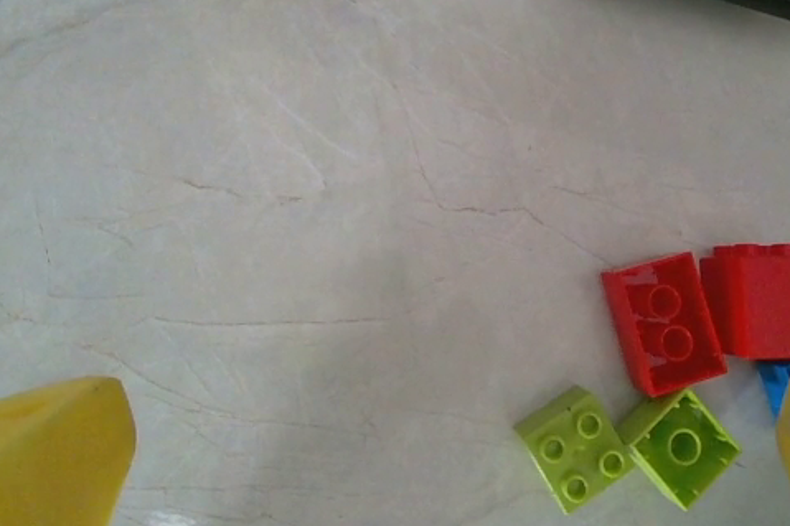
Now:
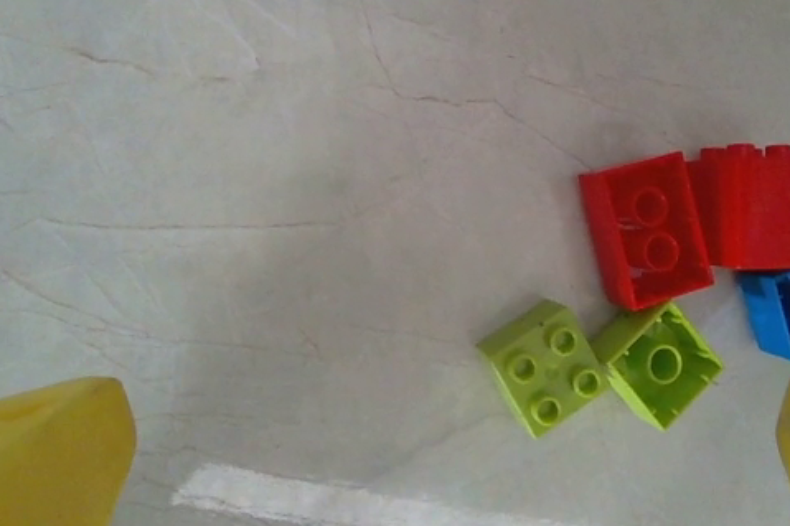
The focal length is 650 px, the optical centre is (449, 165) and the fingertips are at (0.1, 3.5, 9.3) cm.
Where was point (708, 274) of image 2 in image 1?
[721, 363]
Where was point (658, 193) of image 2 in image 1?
[672, 289]
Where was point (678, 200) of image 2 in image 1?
[690, 295]
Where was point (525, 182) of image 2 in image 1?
[554, 280]
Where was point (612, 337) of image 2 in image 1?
[636, 420]
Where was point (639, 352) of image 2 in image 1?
[660, 435]
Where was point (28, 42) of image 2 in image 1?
[146, 174]
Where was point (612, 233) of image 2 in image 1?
[631, 325]
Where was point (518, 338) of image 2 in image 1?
[548, 422]
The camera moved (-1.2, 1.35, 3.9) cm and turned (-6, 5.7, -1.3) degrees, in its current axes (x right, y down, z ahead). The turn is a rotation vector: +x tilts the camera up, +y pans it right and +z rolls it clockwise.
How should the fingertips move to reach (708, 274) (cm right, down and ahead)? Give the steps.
In image 1: (721, 363)
Lens distortion: small
With the camera's turn undone = (721, 363) rotated by (6, -5.7, 1.3) degrees = (638, 290)
Parallax in x = 638 - 708 = -70 px
Pixels from centre = 638 - 449 = 189 px
Depth = (focal length * move right - pixels from centre * move ahead) / parallax = (650 * (-1.2) - 189 * 3.9) / (-70) = (-780 - 737.1) / (-70) = -1517.1 / (-70) = 21.7 cm
Right of the camera = (x - centre x) * depth / focal length = (708 - 449) * 21.7 / 650 = 8.6 cm
Down from the camera = (y - centre y) * depth / focal length = (274 - 165) * 21.7 / 650 = 3.6 cm
Offset = (right, down, depth) - fingertips = (8.6, 3.6, 21.7) - (0.1, 3.5, 9.3) = (8.5, 0.1, 12.4) cm
Between the fingers? no
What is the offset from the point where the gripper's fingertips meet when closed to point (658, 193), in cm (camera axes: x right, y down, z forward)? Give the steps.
In image 1: (672, 289)
Lens distortion: small
With the camera's turn undone = (672, 289) rotated by (6, -5.7, 1.3) degrees = (597, 221)
Parallax in x = 597 - 658 = -61 px
Pixels from centre = 597 - 449 = 148 px
Depth = (focal length * move right - pixels from centre * move ahead) / parallax = (650 * (-1.2) - 148 * 3.9) / (-61) = (-780 - 577.2) / (-61) = -1357.2 / (-61) = 22.2 cm
Right of the camera = (x - centre x) * depth / focal length = (658 - 449) * 22.2 / 650 = 7.1 cm
Down from the camera = (y - centre y) * depth / focal length = (193 - 165) * 22.2 / 650 = 1.0 cm
Offset = (right, down, depth) - fingertips = (7.1, 1.0, 22.2) - (0.1, 3.5, 9.3) = (7.0, -2.5, 12.9) cm
Between the fingers? no
